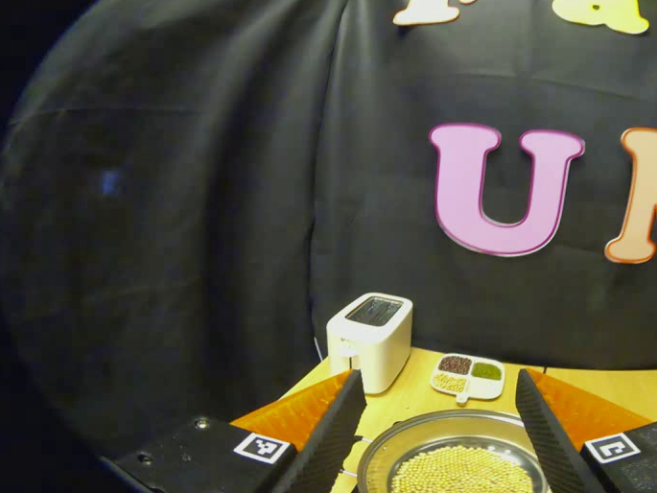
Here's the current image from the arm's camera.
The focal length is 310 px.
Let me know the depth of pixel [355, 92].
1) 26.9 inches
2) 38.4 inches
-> 1) 26.9 inches
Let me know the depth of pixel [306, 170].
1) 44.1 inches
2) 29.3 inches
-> 2) 29.3 inches
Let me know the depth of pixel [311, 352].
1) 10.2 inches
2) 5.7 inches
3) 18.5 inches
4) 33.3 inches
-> 4) 33.3 inches
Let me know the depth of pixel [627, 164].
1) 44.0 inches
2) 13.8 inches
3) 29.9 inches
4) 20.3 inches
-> 2) 13.8 inches
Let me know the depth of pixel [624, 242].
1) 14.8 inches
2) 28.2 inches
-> 1) 14.8 inches
